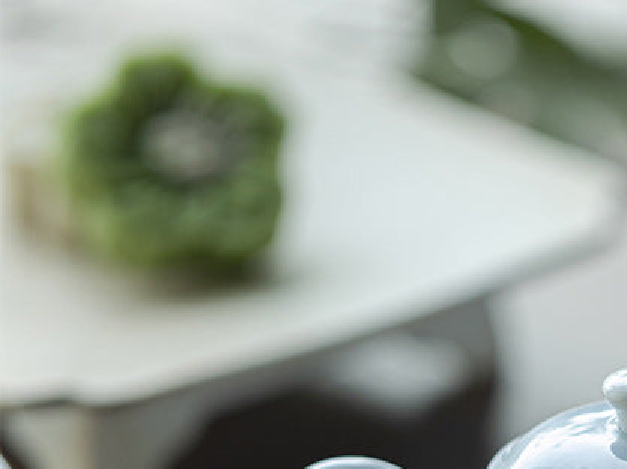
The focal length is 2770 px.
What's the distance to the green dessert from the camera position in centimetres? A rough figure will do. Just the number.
64
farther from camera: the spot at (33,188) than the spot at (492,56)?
no
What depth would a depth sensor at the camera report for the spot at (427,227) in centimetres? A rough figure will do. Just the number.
67
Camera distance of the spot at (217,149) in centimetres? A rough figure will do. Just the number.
65
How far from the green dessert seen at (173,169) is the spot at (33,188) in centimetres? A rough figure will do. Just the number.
4
